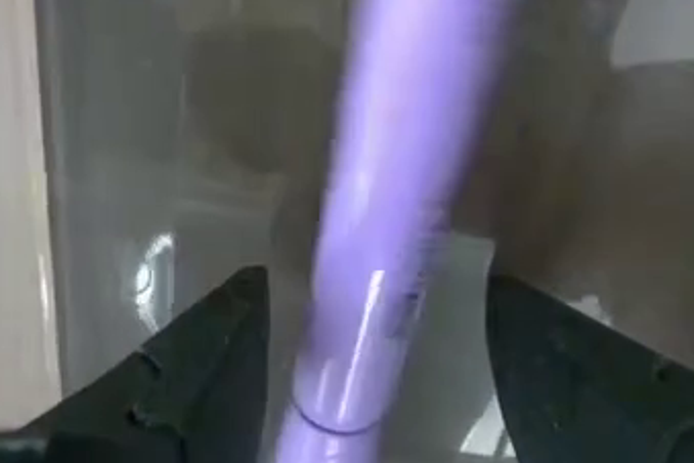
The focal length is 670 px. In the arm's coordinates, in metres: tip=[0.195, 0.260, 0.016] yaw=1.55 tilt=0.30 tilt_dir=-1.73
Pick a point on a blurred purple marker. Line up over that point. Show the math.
Blurred purple marker: pixel (369, 201)
Where the gripper would land: (386, 302)
Error right in the picture ≈ 0.000 m
Error up in the picture ≈ 0.021 m
Picture right, in the arm's axes = (cos(yaw), sin(yaw)) = (cos(1.55), sin(1.55)) = (0.021, 1.000)
Picture up, in the arm's axes = (-sin(yaw), cos(yaw)) = (-1.000, 0.021)
Move = error right × picture right + error up × picture up = 0.000 × (0.021, 1.000) + 0.021 × (-1.000, 0.021) = (-0.021, 0.000) m
New position = tip + move = (0.195, 0.260) + (-0.021, 0.000) = (0.174, 0.260) m
Distance to move = √((-0.021)² + 0.000²) = 0.021 m
Lined up before the move (within 0.02 m)? 0.021 ≥ 0.02, so no
